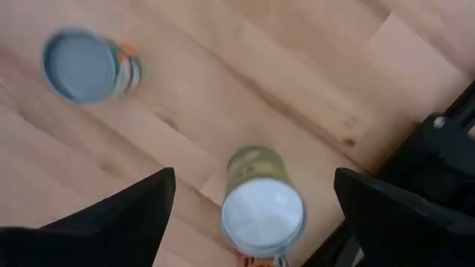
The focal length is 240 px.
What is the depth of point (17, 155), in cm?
28.1
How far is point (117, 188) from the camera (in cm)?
28.6
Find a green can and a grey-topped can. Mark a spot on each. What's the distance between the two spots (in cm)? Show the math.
Green can: at (263, 211), depth ≈ 18.4 cm
Grey-topped can: at (91, 69), depth ≈ 20.5 cm
Offset in the image plane ≈ 18.4 cm
Depth offset = 20.5 - 18.4 = 2.1 cm
Distance = sqrt(offset in the image plane^2 + depth offset^2) = sqrt(18.4^2 + 2.1^2) = 18.5 cm
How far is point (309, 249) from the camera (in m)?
0.295
